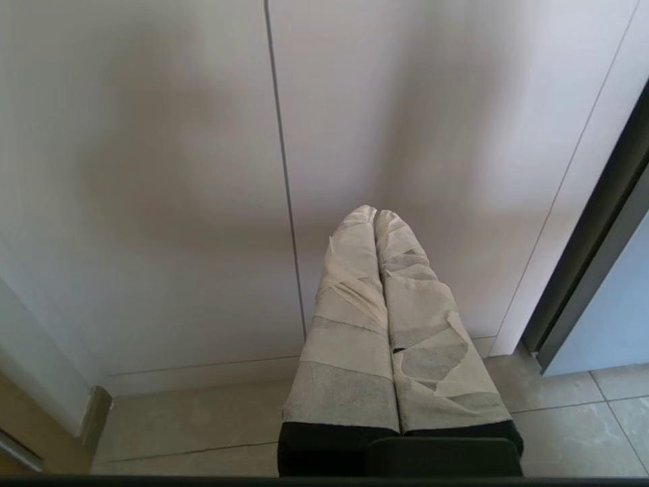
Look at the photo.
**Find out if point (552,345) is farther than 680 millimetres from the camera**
Yep

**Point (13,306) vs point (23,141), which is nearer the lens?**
Point (23,141)

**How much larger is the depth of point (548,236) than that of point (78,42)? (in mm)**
328 millimetres

